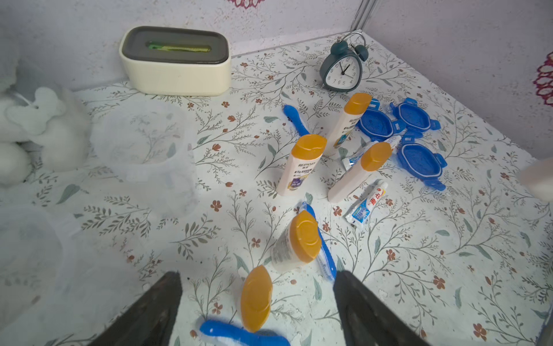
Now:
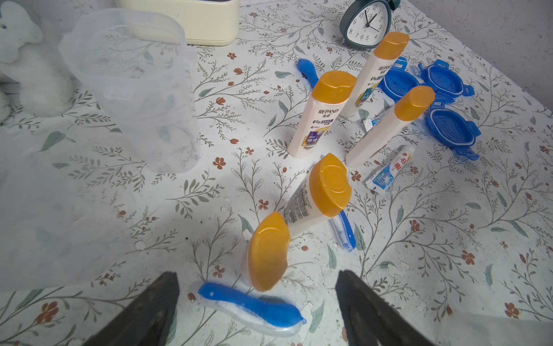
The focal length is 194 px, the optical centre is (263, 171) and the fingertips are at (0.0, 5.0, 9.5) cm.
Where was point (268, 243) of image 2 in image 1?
[255, 292]
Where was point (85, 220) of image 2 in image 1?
[98, 266]
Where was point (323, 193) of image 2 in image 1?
[299, 245]
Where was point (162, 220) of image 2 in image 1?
[166, 262]
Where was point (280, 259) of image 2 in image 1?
[265, 305]
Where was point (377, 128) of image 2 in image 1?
[350, 173]
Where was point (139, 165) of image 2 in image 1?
[145, 212]
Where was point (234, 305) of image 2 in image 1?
[231, 340]
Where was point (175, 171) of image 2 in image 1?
[177, 215]
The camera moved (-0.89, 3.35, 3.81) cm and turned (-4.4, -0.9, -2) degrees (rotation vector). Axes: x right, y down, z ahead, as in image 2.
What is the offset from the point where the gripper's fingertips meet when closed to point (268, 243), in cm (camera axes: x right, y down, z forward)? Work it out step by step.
In image 1: (255, 292)
Lens distortion: small, but non-square pixels can throw off triangulation
Estimated depth ≈ 12.5 cm
Right of the camera ≈ 0.3 cm
Down from the camera ≈ 4.4 cm
From the fingertips = (right, down, depth) - fingertips = (0.3, 4.4, 12.5) - (0.0, 5.0, 9.5) = (0.3, -0.6, 3.0) cm
If I closed now, would that point be between the fingertips? no
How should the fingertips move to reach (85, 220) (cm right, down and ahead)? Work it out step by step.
In image 1: (98, 266)
Lens distortion: small, but non-square pixels can throw off triangulation
Estimated depth ≈ 20.7 cm
Right of the camera ≈ -19.0 cm
Down from the camera ≈ 4.9 cm
From the fingertips = (right, down, depth) - fingertips = (-19.0, 4.9, 20.7) - (0.0, 5.0, 9.5) = (-19.0, -0.1, 11.2) cm
If I closed now, would that point be between the fingertips? no
